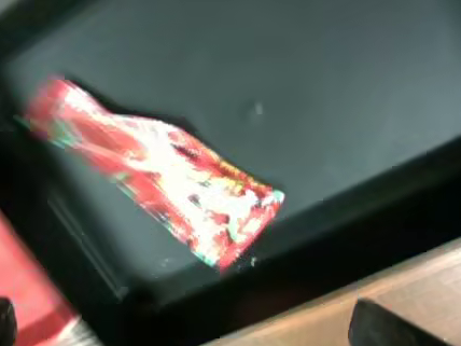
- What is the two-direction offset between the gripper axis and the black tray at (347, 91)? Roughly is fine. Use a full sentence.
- The in-plane displacement between the gripper axis and the black tray amounts to 8 cm to the right and 4 cm up.
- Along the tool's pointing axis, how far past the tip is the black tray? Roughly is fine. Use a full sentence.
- The axial distance from the jaws to the black tray is 11 cm.
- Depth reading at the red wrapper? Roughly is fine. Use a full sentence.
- As far as I can tell, the red wrapper is 19 cm from the camera.
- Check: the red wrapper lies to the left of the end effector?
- yes
